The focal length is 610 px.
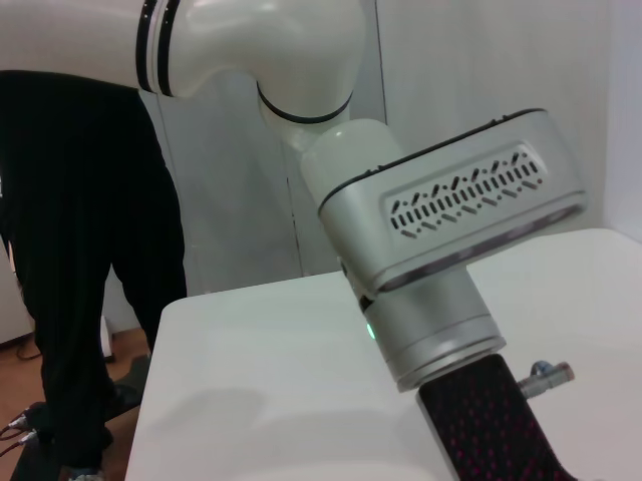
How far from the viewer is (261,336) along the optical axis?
2.049 ft

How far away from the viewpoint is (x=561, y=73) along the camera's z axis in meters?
1.06

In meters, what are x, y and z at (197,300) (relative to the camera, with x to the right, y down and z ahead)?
(-0.154, 0.068, 0.720)

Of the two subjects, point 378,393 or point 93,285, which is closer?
point 378,393

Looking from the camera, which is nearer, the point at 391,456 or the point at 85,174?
the point at 391,456

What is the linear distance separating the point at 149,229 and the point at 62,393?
0.42 meters

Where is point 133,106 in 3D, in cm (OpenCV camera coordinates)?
(-40.3, -28.4, 127.4)

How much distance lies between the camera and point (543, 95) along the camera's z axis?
1121 mm

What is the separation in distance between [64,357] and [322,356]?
0.99 meters

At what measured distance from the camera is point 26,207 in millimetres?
1224

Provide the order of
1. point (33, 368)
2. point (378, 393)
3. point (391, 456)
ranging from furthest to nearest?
1. point (33, 368)
2. point (378, 393)
3. point (391, 456)

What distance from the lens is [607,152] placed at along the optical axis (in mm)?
763

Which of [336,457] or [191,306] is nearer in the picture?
[336,457]

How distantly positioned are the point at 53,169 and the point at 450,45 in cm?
91.2

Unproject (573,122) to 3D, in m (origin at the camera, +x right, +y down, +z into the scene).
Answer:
(0.422, -0.206, 1.053)

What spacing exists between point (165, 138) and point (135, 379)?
71.5 centimetres

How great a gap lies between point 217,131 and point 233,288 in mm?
522

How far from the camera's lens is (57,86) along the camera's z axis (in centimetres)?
115.7

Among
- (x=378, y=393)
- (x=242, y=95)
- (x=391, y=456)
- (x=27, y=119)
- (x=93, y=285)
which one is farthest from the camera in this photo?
(x=242, y=95)

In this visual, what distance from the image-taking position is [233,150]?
1814mm

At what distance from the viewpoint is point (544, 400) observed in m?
0.48

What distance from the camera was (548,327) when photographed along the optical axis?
583 millimetres

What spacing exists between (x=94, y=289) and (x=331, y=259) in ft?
2.74
